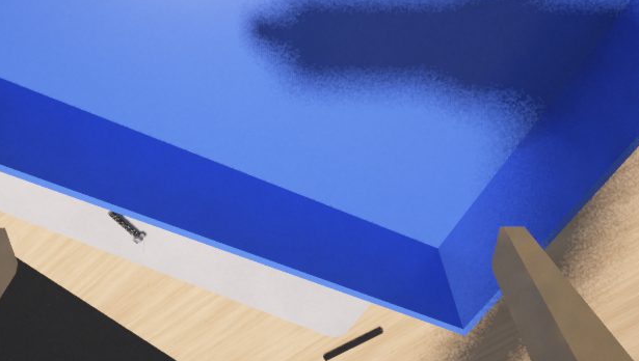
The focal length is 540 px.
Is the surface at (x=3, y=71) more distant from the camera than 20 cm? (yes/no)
Yes

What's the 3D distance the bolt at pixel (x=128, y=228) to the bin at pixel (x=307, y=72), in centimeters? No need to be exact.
About 16 cm

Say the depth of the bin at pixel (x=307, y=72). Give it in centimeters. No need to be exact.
About 29 cm

